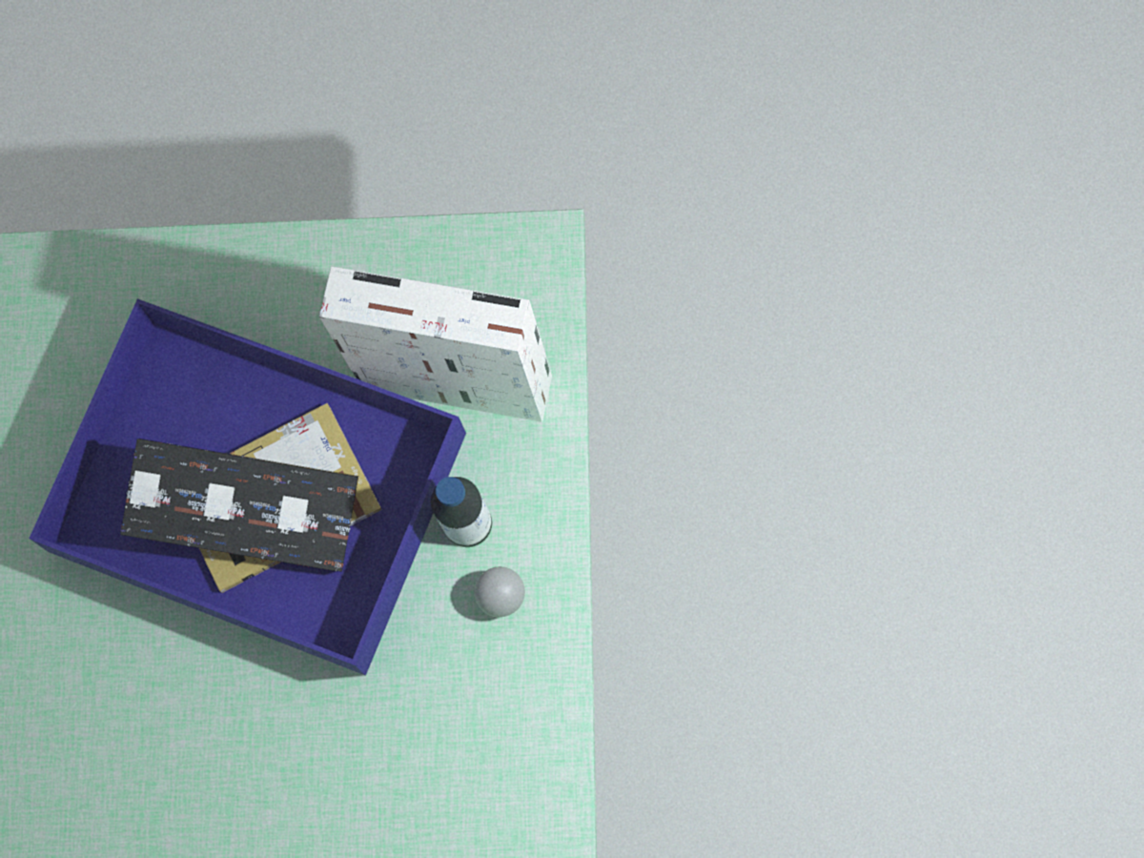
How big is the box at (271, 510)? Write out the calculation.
Actual size ≈ 24.9 cm
Opposite edges: (129, 486), (350, 524)
Size in pixels = sqrt((350 - 129)^2 + (524 - 486)^2) = 224 px
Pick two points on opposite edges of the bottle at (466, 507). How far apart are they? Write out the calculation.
Actual size ≈ 5.2 cm
Opposite edges: (440, 522), (482, 500)
Size in pixels = sqrt((482 - 440)^2 + (522 - 500)^2) = 47 px
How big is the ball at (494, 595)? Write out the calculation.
Actual size ≈ 5.6 cm
Opposite edges: (481, 609), (517, 573)
Size in pixels = sqrt((517 - 481)^2 + (609 - 573)^2) = 51 px
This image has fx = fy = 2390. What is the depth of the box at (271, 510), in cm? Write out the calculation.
Depth = focal length * actual size / size in pixels = 2390 * 24.9 / 224 = 265.7 cm
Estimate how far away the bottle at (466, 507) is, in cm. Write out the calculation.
Depth = focal length * actual size / size in pixels = 2390 * 5.2 / 47 = 264.4 cm
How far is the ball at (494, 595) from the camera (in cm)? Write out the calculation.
Depth = focal length * actual size / size in pixels = 2390 * 5.6 / 51 = 262.4 cm
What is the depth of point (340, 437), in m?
2.74
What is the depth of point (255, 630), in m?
2.67
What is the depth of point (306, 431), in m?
2.74
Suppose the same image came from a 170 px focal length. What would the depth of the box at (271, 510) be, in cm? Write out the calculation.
Depth = focal length * actual size / size in pixels = 170 * 24.9 / 224 = 18.9 cm
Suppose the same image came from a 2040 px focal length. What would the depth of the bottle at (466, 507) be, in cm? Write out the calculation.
Depth = focal length * actual size / size in pixels = 2040 * 5.2 / 47 = 225.7 cm
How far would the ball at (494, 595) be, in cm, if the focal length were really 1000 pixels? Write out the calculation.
Depth = focal length * actual size / size in pixels = 1000 * 5.6 / 51 = 109.8 cm
